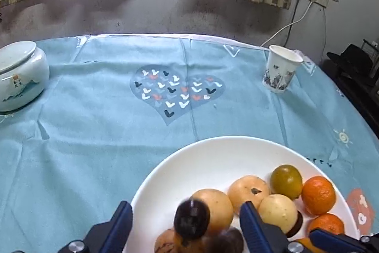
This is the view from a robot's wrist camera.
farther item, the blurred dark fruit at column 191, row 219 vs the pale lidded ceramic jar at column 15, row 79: pale lidded ceramic jar
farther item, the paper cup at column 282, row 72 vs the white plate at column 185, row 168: paper cup
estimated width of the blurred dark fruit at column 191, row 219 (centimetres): 3
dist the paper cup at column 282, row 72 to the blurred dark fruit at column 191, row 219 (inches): 14
